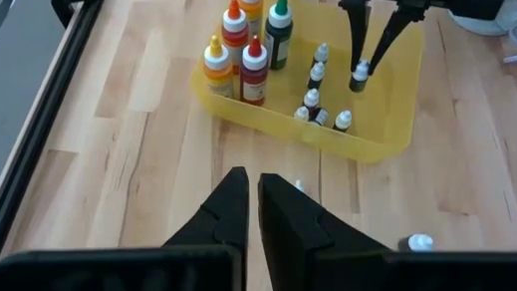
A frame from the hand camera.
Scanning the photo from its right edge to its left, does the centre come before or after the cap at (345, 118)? after
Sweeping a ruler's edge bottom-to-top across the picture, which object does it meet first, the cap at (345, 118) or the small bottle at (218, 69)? the cap
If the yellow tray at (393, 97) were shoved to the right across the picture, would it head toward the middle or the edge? the edge
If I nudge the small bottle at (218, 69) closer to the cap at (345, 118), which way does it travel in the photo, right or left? right
